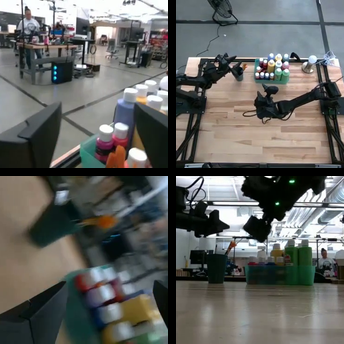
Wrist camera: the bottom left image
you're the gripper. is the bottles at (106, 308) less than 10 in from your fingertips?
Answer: Yes.
